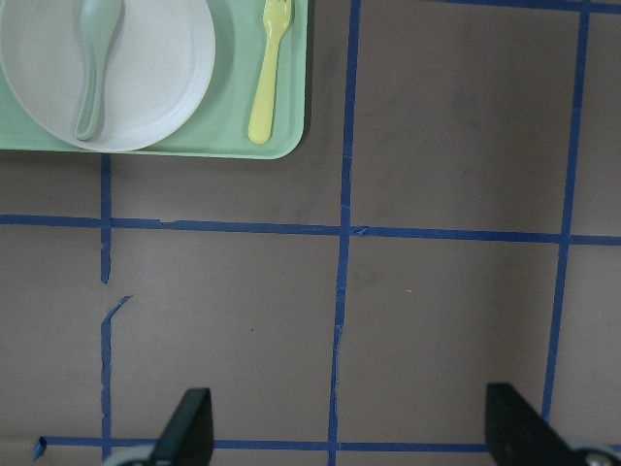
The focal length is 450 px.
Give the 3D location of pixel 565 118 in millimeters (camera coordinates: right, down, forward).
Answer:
(266, -121, 471)

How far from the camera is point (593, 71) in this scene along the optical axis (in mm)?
466

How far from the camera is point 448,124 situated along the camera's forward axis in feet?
1.529

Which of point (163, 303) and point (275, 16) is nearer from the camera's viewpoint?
point (275, 16)

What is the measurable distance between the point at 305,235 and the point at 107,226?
203 mm

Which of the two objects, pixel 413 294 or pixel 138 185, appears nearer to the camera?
pixel 138 185

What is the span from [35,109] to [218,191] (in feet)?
0.637

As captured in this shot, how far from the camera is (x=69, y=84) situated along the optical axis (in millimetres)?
440

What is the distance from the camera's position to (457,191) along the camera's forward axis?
0.475 meters

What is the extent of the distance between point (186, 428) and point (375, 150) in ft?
1.264

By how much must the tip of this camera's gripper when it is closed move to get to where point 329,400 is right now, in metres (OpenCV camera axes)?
(0.007, 0.125, 0.336)

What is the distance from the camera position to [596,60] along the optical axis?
0.465 metres

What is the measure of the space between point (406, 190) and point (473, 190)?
0.073m

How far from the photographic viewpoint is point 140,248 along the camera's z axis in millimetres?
465

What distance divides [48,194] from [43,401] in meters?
0.221

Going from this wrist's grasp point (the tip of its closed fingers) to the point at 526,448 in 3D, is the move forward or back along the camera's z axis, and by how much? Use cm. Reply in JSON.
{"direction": "back", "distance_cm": 4.2}

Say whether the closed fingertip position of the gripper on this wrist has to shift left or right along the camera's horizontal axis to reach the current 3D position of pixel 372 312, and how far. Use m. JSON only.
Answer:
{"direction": "right", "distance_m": 0.053}

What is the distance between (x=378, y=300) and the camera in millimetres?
485

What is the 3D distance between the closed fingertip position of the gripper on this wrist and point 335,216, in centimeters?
32.1

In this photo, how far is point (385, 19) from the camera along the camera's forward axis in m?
0.450

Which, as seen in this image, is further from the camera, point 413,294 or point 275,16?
point 413,294

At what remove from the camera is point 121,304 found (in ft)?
1.545

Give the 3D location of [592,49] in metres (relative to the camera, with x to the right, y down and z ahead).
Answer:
(0.290, -0.191, 0.463)

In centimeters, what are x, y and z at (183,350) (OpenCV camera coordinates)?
(-13.7, 12.4, 48.1)

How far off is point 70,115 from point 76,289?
17.7 cm
